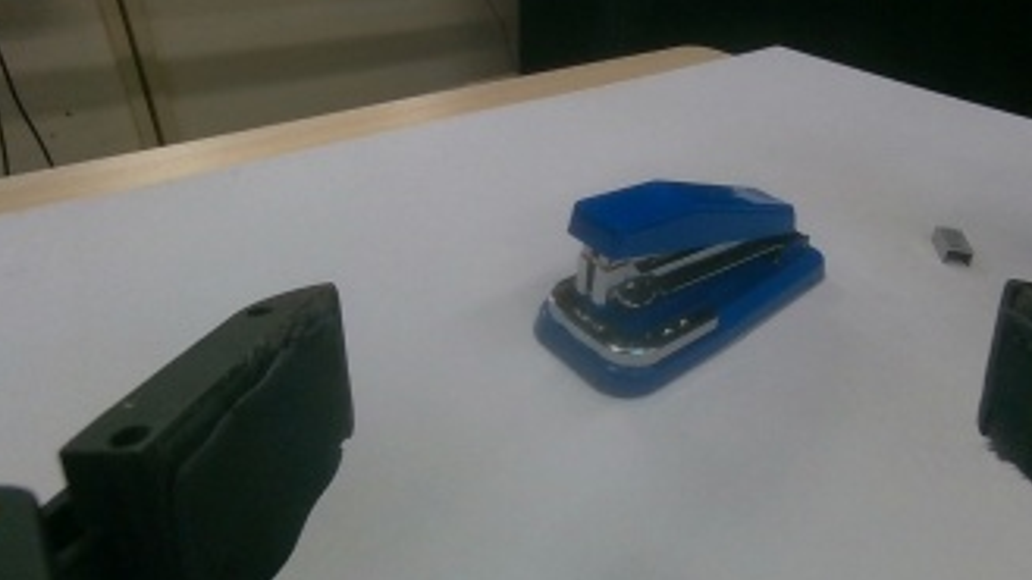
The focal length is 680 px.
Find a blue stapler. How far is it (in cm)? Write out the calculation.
Location: (697, 258)
Edge pixels: (544, 341), (773, 198)
Size in the image = sqrt((773 - 544)**2 + (341 - 198)**2) = 270 px
Real size ~ 11.0 cm
Distance = focal length * real size / size in the image = 680 * 11.0 / 270 = 27.7 cm
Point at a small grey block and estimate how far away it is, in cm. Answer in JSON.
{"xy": [952, 242], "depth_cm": 34.0}
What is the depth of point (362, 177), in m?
0.367
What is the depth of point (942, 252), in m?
0.338
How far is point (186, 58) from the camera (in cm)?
131.6
